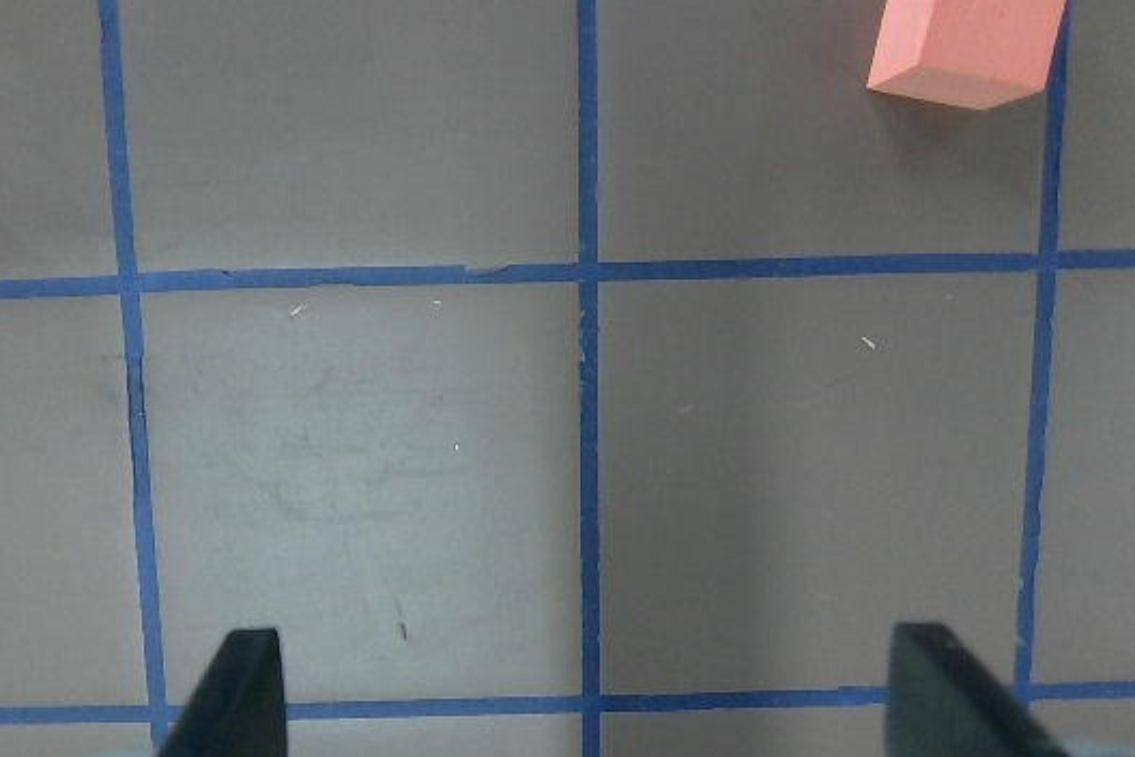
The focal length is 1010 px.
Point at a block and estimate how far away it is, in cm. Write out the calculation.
Location: (974, 5)
Opposite edges: (886, 2), (1053, 41)
Size in the image = √((1053 - 886)² + (41 - 2)²) = 171 px
Actual size ≈ 8.1 cm
Distance from the camera = focal length × actual size / size in the image = 1010 × 8.1 / 171 = 47.8 cm
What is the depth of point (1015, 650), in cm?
55.6
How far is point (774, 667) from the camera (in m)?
0.557
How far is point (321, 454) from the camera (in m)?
0.537
